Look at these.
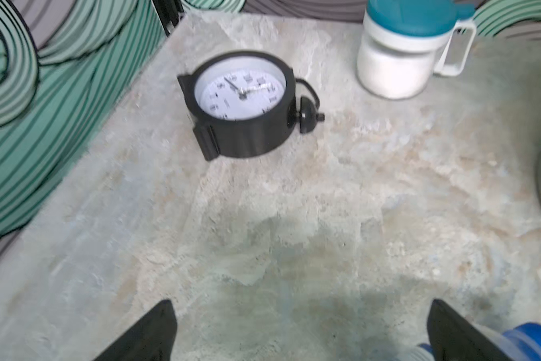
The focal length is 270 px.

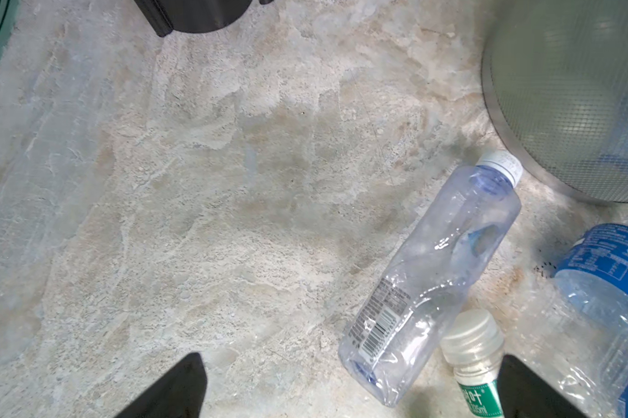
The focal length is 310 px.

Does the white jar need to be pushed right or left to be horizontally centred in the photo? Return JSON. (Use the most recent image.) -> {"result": "left"}
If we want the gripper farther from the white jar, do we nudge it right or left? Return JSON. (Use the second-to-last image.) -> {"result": "left"}
